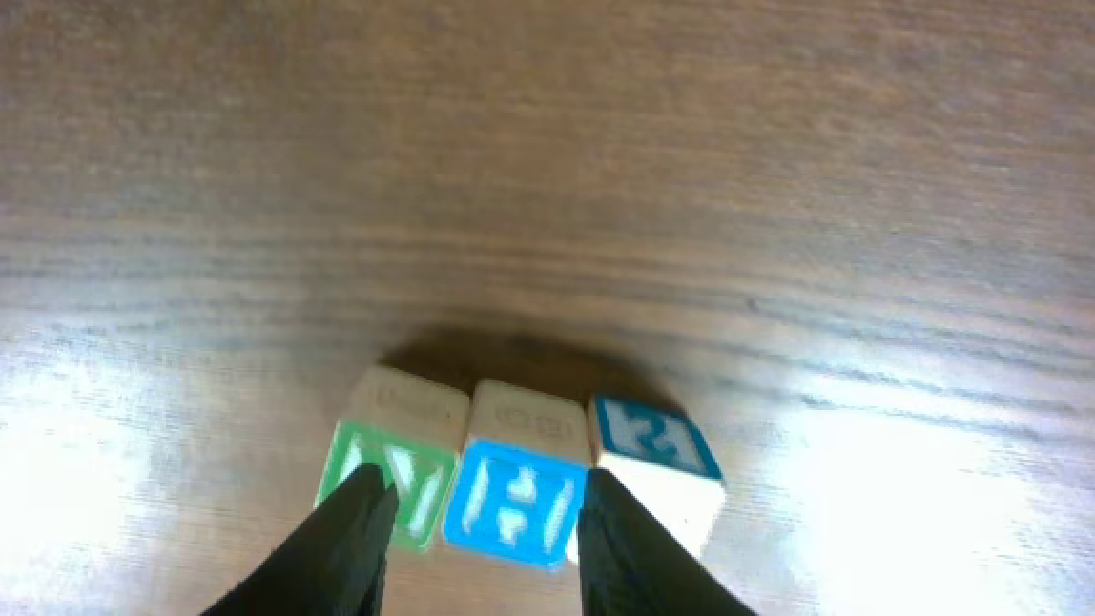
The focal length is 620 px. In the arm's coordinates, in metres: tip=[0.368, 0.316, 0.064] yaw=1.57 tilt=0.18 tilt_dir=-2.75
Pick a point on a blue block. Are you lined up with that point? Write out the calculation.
Blue block: at (519, 491)
Where the gripper would land: (500, 330)
Offset right in the image ≈ 0.006 m
Offset up in the image ≈ -0.028 m
Image right, in the arm's axes = (cos(yaw), sin(yaw)) = (cos(1.57), sin(1.57)) = (0.001, 1.000)
Image up, in the arm's axes = (-sin(yaw), cos(yaw)) = (-1.000, 0.001)
Move = offset right · image right + offset up · image up = 0.006 · (0.001, 1.000) + (-0.028) · (-1.000, 0.001) = (0.028, 0.006) m
New position = tip + move = (0.368, 0.316) + (0.028, 0.006) = (0.396, 0.322) m
Distance to move = √(0.028² + 0.006²) = 0.029 m
Lined up (within 0.02 m)? 0.029 ≥ 0.02, so no
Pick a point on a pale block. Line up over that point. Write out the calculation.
Pale block: at (647, 443)
Where the gripper would land: (500, 330)
Offset right in the image ≈ 0.037 m
Offset up in the image ≈ -0.021 m
Image right, in the arm's axes = (cos(yaw), sin(yaw)) = (cos(1.57), sin(1.57)) = (0.001, 1.000)
Image up, in the arm's axes = (-sin(yaw), cos(yaw)) = (-1.000, 0.001)
Move = offset right · image right + offset up · image up = 0.037 · (0.001, 1.000) + (-0.021) · (-1.000, 0.001) = (0.021, 0.037) m
New position = tip + move = (0.368, 0.316) + (0.021, 0.037) = (0.389, 0.353) m
Distance to move = √(0.021² + 0.037²) = 0.043 m
Lined up before the move (within 0.02 m)? 0.043 ≥ 0.02, so no
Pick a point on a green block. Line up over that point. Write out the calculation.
Green block: at (418, 464)
Where the gripper would land: (500, 330)
Offset right in the image ≈ -0.018 m
Offset up in the image ≈ -0.022 m
Image right, in the arm's axes = (cos(yaw), sin(yaw)) = (cos(1.57), sin(1.57)) = (0.001, 1.000)
Image up, in the arm's axes = (-sin(yaw), cos(yaw)) = (-1.000, 0.001)
Move = offset right · image right + offset up · image up = -0.018 · (0.001, 1.000) + (-0.022) · (-1.000, 0.001) = (0.022, -0.018) m
New position = tip + move = (0.368, 0.316) + (0.022, -0.018) = (0.390, 0.298) m
Distance to move = √(0.022² + (-0.018)²) = 0.028 m
Lined up before the move (within 0.02 m)? 0.028 ≥ 0.02, so no
